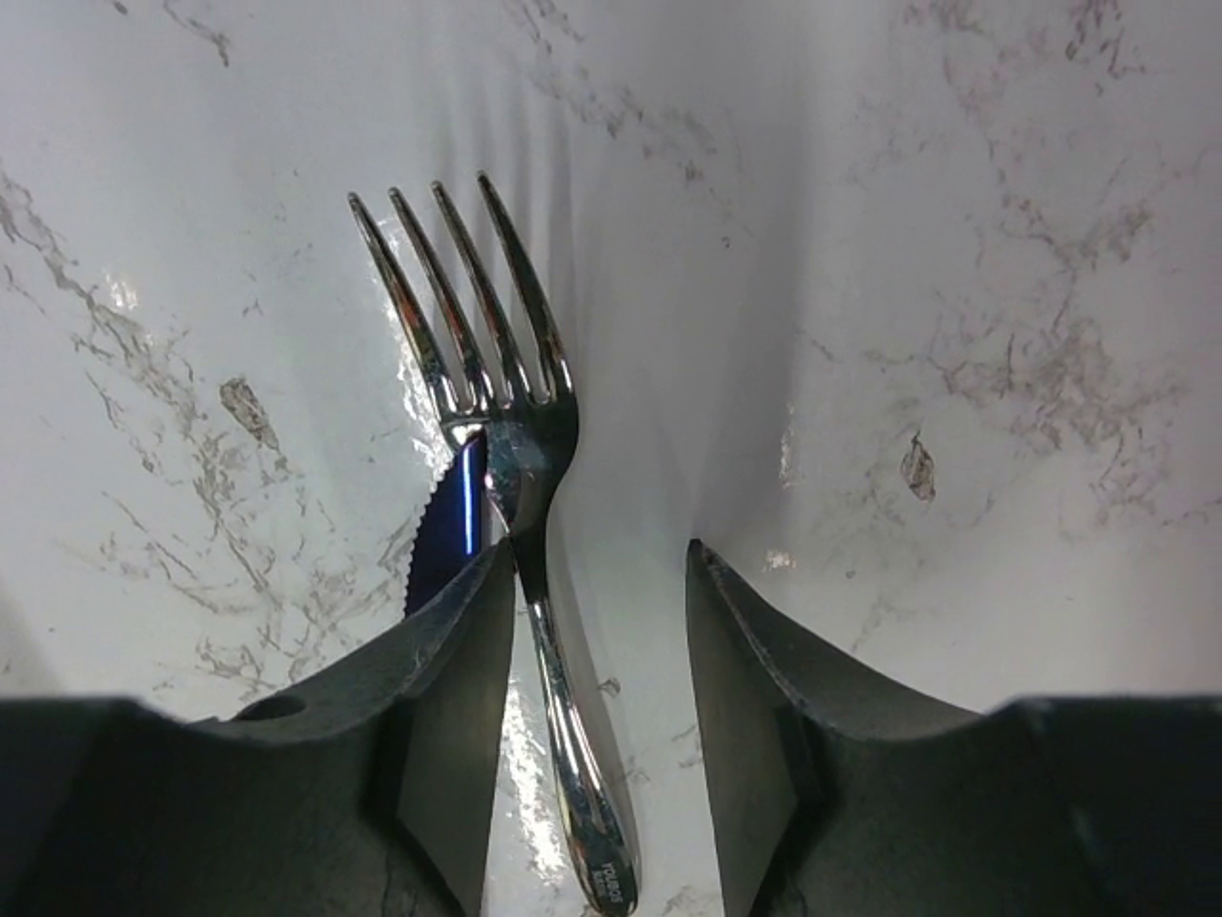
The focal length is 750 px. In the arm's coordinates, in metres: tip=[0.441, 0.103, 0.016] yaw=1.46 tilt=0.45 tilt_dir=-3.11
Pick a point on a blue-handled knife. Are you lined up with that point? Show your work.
Blue-handled knife: pixel (443, 537)
Spot straight below the gripper: (599, 554)
Error right in the image ≈ -0.031 m
Error up in the image ≈ 0.005 m
Image right, in the arm's axes = (cos(yaw), sin(yaw)) = (cos(1.46), sin(1.46)) = (0.111, 0.994)
Image up, in the arm's axes = (-sin(yaw), cos(yaw)) = (-0.994, 0.111)
Move = error right * image right + error up * image up = -0.031 * (0.111, 0.994) + 0.005 * (-0.994, 0.111) = (-0.008, -0.030) m
Target = tip + move = (0.441, 0.103) + (-0.008, -0.030) = (0.433, 0.073) m
Distance to move = sqrt((-0.008)^2 + (-0.030)^2) = 0.031 m
Lined up (within 0.02 m)? 0.031 >= 0.02, so no
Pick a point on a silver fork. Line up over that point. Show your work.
Silver fork: pixel (533, 444)
Spot straight below the gripper: (599, 554)
Error right in the image ≈ -0.012 m
Error up in the image ≈ 0.026 m
Image right, in the arm's axes = (cos(yaw), sin(yaw)) = (cos(1.46), sin(1.46)) = (0.111, 0.994)
Image up, in the arm's axes = (-sin(yaw), cos(yaw)) = (-0.994, 0.111)
Move = error right * image right + error up * image up = -0.012 * (0.111, 0.994) + 0.026 * (-0.994, 0.111) = (-0.027, -0.009) m
Target = tip + move = (0.441, 0.103) + (-0.027, -0.009) = (0.414, 0.094) m
Distance to move = sqrt((-0.027)^2 + (-0.009)^2) = 0.028 m
Already lined up (within 0.02 m)? 0.028 >= 0.02, so no
